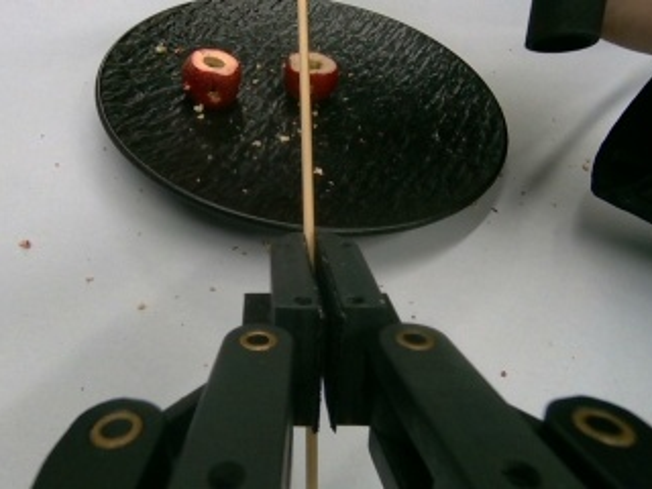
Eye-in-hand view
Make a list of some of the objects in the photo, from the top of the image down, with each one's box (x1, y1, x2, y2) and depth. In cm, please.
- black round plate: [96, 0, 507, 234]; 22.9 cm
- red cored fruit piece: [181, 49, 242, 110]; 21.4 cm
- red cored fruit piece: [283, 51, 338, 102]; 23.0 cm

